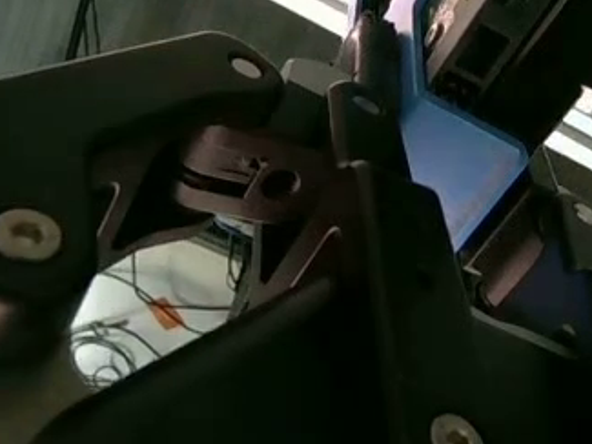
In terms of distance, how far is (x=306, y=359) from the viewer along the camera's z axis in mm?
76

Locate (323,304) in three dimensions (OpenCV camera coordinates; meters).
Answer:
(0.003, 0.009, 0.083)

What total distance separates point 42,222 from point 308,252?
0.123 feet

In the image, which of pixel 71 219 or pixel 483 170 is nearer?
pixel 71 219

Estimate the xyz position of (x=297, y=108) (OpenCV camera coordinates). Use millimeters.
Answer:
(0, -18, 114)

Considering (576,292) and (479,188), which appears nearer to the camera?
(576,292)

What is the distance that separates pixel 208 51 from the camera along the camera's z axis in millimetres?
107

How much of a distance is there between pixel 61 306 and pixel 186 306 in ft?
5.112

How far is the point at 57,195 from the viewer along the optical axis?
0.256 ft

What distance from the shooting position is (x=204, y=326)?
5.351 ft

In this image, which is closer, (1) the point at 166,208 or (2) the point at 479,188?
(1) the point at 166,208

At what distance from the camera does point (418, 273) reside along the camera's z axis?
0.084 meters

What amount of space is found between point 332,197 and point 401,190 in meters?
0.010

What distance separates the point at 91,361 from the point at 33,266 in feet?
5.745

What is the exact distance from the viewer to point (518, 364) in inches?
3.43

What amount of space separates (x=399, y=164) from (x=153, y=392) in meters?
0.053

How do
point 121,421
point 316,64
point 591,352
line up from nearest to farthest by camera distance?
point 121,421 → point 591,352 → point 316,64

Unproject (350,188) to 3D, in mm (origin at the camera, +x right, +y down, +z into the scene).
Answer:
(7, -4, 94)

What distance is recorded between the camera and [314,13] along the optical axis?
0.479 meters

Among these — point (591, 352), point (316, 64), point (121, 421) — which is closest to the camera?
point (121, 421)

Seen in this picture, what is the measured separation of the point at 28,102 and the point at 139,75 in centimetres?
1.6

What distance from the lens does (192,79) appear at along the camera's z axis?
10.1 cm

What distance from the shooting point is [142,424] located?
2.55 inches
